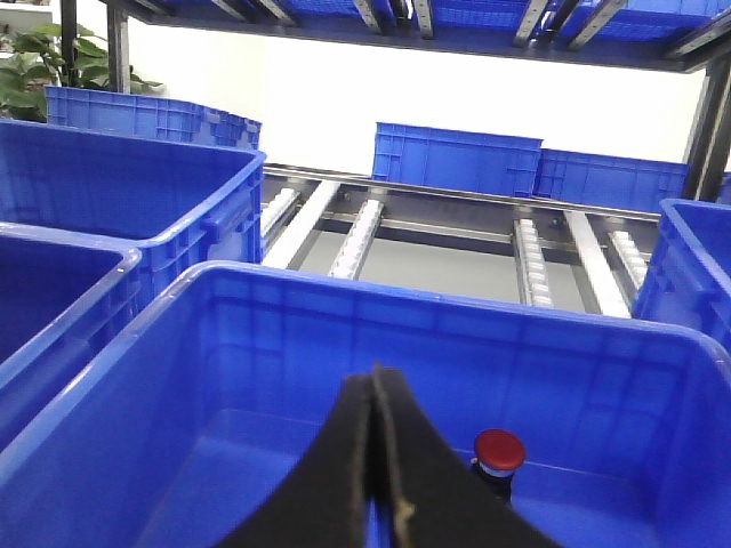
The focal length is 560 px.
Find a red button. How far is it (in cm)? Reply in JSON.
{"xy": [498, 450], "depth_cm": 43.5}
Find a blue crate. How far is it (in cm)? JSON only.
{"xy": [427, 156], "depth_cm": 148.2}
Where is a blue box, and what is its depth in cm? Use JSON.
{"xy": [171, 438], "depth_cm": 46.6}
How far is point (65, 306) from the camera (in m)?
0.539
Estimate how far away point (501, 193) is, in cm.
147.4
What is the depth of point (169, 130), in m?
1.585
